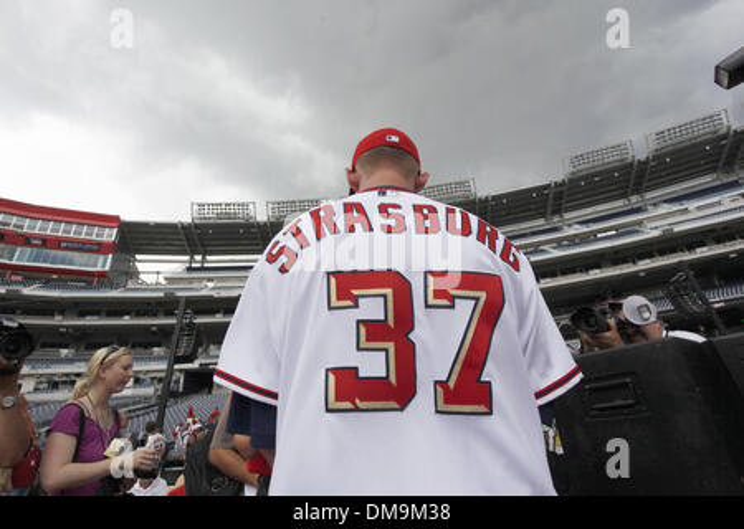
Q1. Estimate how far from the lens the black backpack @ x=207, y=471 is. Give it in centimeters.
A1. 230.3 cm.

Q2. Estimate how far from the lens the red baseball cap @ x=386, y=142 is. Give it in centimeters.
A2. 132.3 cm.

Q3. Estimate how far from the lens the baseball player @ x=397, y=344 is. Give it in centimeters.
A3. 97.1 cm.

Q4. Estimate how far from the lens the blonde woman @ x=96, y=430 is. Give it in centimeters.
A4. 192.0 cm.

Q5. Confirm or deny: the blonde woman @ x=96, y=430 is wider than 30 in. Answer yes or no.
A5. no

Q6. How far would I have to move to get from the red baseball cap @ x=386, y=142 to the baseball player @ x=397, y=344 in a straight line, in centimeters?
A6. Looks like 65.3 cm.

